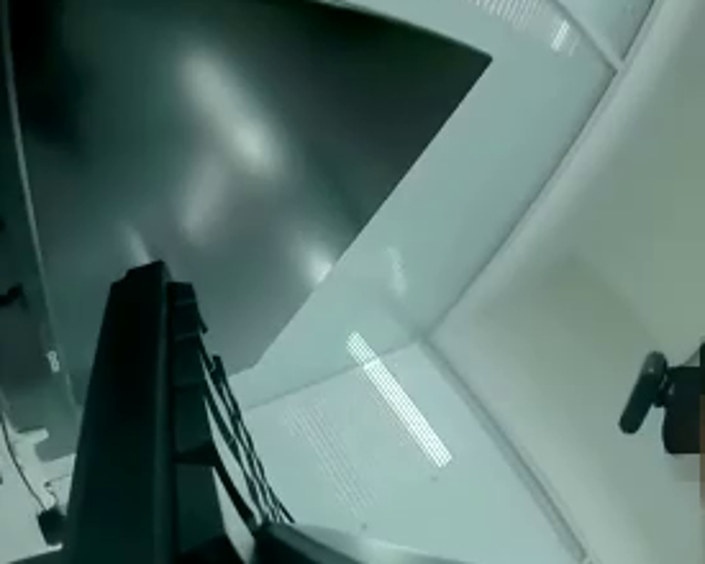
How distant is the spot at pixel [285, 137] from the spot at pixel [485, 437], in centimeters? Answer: Approximately 165.9 centimeters.
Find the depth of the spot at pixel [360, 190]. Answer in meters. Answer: Estimated at 0.382 meters.
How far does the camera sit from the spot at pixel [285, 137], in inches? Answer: That's 9.9 inches.
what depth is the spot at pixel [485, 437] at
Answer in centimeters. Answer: Roughly 160.6 centimeters from the viewpoint.
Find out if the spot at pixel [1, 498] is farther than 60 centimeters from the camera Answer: no
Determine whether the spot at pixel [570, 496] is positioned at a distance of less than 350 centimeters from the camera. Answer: yes
